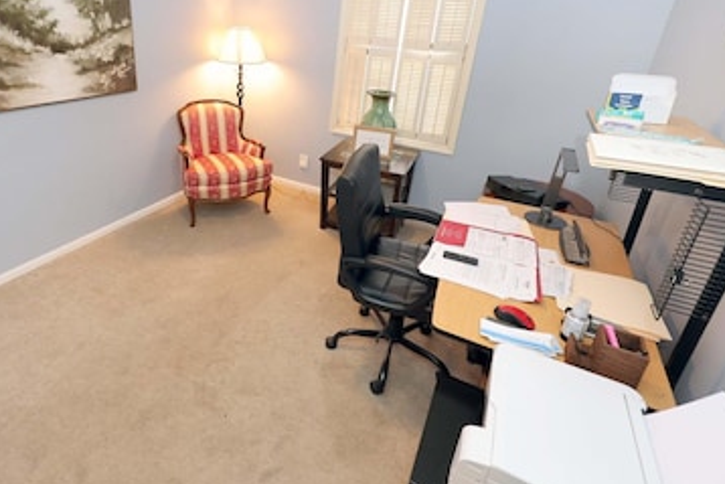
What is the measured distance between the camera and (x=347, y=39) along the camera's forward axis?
2995mm

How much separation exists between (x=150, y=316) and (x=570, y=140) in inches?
109

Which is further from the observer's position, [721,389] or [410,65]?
[410,65]

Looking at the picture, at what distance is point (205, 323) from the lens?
2115mm

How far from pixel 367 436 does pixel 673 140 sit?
1.42m

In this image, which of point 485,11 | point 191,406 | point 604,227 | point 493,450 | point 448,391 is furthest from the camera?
point 485,11

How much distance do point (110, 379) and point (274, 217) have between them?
69.3 inches

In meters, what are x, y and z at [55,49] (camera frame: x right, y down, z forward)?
(-1.76, -1.11, 1.85)

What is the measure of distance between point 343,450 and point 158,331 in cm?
105

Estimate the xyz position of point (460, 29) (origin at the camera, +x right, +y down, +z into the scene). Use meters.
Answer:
(0.60, -1.46, 2.78)

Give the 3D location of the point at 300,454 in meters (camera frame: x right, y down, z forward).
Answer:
(-0.28, 0.78, 1.67)

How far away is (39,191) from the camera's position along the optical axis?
2.10 m

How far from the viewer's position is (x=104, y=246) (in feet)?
8.30

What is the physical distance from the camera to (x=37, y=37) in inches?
68.6

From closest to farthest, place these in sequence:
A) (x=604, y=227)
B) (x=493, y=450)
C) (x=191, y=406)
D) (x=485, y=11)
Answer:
(x=493, y=450) → (x=191, y=406) → (x=604, y=227) → (x=485, y=11)

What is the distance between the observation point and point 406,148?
3.20 m

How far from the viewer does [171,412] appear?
167 cm

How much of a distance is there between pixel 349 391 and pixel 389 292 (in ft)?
1.61

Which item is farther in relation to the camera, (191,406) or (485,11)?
(485,11)

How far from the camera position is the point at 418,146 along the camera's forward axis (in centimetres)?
321

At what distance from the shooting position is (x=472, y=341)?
4.14ft

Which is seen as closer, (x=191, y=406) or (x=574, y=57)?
(x=191, y=406)

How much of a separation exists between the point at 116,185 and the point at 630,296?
2857 mm
